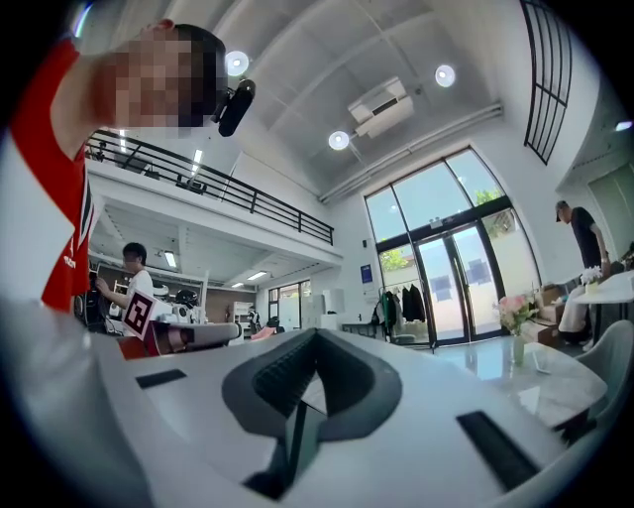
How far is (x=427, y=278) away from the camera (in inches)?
116.04

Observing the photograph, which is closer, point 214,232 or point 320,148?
point 214,232

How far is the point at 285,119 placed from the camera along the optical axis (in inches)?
129.52

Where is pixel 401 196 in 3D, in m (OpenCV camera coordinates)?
(2.359, -1.633, 3.774)

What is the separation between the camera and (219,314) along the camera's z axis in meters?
5.831

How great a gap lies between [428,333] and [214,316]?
7.775 meters

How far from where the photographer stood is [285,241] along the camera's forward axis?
124.17 inches

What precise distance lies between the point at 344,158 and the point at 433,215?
10.907 feet

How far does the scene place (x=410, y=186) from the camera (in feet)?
11.960

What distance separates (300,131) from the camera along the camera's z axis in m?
3.610

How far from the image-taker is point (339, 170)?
16.258 feet

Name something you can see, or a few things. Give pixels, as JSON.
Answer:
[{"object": "worktop", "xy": [561, 382]}]

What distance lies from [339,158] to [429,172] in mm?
2849

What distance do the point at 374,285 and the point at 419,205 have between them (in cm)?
238.7

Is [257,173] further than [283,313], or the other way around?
[283,313]

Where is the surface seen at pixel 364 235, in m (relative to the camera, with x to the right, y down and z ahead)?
(1.252, -0.519, 3.995)

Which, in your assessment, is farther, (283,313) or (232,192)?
(283,313)

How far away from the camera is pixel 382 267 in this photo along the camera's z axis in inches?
146.86
